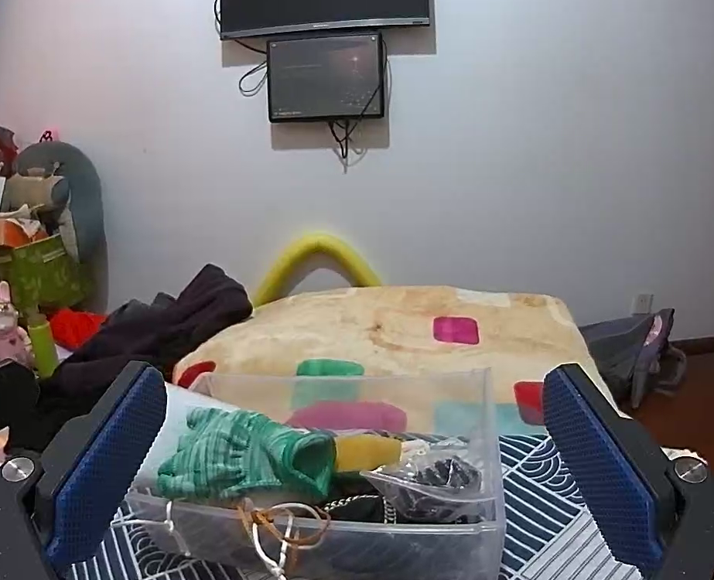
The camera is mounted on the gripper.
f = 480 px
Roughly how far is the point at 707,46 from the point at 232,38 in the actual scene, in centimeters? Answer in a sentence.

The actual distance between the point at 707,46 and the point at 232,38 is close to 183.3 cm.

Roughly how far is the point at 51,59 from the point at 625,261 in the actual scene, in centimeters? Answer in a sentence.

The actual distance between the point at 51,59 and the point at 625,261 is close to 252.0 cm.

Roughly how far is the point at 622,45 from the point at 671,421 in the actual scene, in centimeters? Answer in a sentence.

The actual distance between the point at 622,45 and the point at 671,421 is close to 136.4 cm.

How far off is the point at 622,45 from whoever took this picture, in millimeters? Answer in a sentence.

The point at 622,45 appears at a camera distance of 1377 mm.

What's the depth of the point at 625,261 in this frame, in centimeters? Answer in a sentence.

The point at 625,261 is at a depth of 163.9 cm.

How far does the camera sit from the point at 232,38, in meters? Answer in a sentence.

Along the camera's viewing axis, the point at 232,38 is 1.458 m out.

